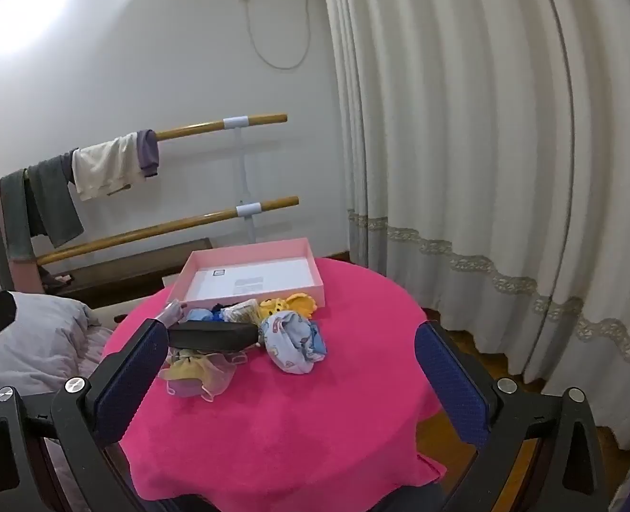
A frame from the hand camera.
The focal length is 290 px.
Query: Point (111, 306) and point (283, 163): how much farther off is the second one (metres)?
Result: 0.577
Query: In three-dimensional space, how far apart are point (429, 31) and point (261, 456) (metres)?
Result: 1.582
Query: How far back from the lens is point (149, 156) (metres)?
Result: 1.179
